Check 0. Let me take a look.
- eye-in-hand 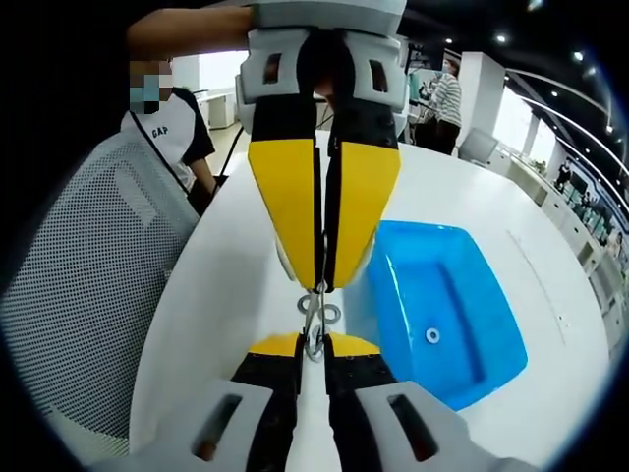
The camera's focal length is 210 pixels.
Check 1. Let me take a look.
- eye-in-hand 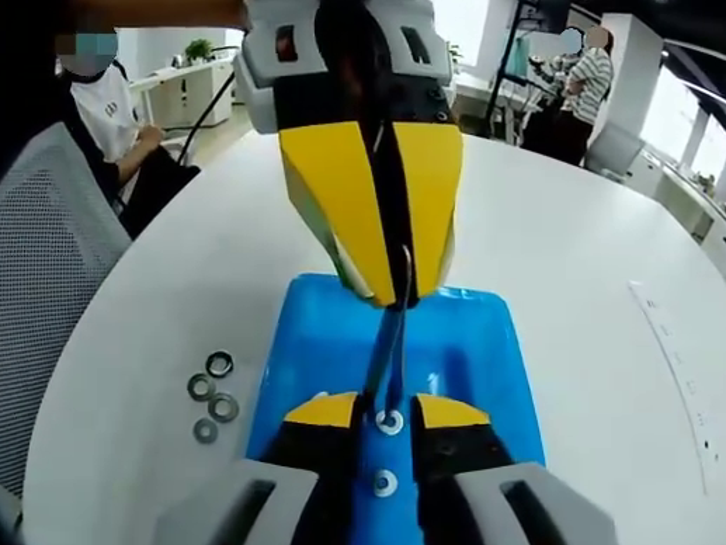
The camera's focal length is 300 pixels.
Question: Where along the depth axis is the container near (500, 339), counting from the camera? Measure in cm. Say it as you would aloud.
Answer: Fifteen centimetres.

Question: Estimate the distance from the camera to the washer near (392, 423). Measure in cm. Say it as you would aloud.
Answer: Fifteen centimetres.

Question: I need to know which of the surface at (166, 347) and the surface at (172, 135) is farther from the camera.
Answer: The surface at (172, 135).

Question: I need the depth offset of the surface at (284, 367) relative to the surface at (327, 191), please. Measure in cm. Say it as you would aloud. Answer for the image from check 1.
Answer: Seven centimetres.

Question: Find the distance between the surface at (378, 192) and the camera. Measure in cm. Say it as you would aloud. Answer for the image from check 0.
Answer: Six centimetres.

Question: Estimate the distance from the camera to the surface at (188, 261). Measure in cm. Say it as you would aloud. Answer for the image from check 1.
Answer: Twenty-three centimetres.

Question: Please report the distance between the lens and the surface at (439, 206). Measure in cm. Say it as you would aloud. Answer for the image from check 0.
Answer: Thirty-three centimetres.

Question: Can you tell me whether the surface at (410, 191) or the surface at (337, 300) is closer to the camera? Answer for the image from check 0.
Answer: The surface at (337, 300).

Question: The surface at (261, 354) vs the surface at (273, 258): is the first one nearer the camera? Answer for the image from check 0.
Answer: Yep.

